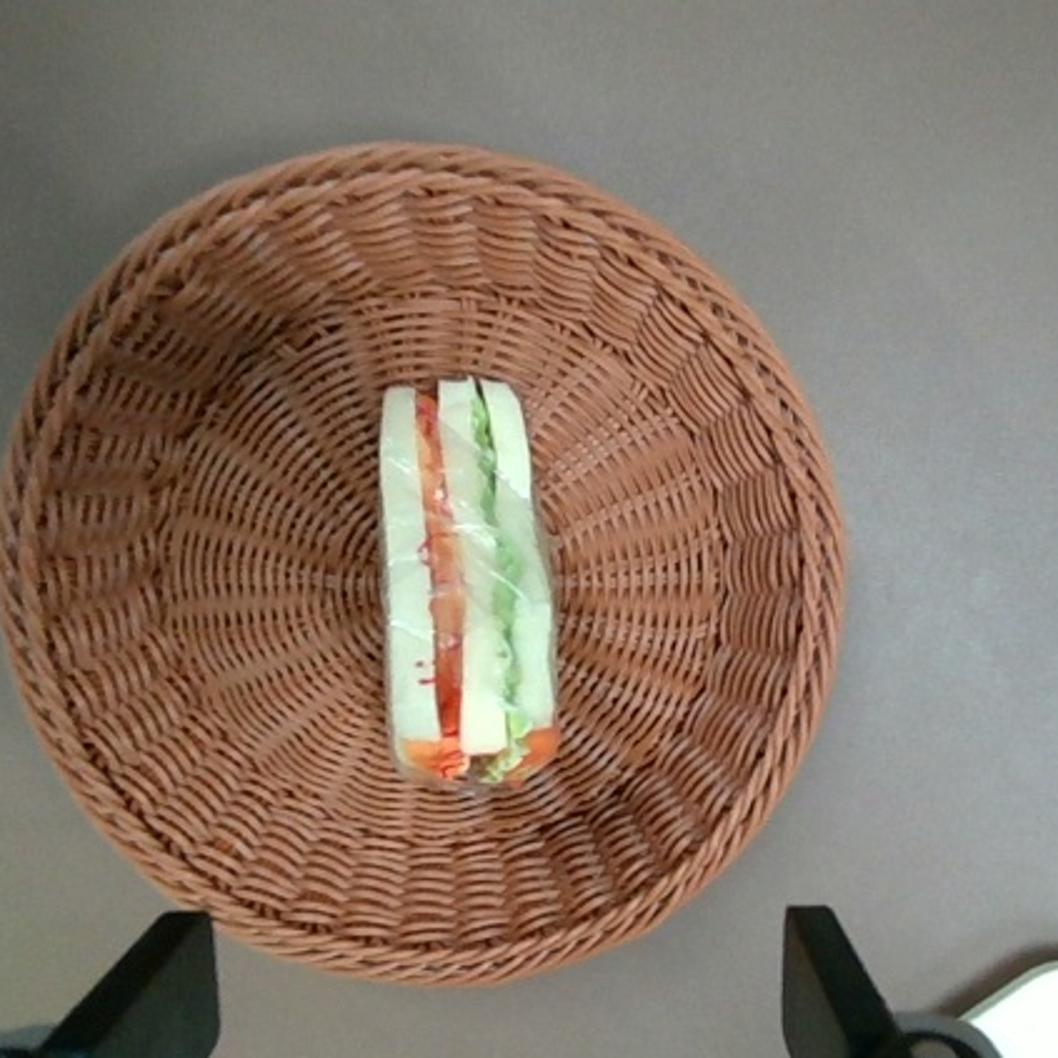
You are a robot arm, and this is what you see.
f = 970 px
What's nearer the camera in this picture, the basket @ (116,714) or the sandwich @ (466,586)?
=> The sandwich.
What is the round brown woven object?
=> A wicker basket.
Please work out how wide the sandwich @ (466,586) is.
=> About 5.0 cm.
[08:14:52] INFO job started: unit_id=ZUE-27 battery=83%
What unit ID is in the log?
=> ZUE-27
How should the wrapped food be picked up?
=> Gently, without squashing it.
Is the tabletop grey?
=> Yes, the tabletop is grey.
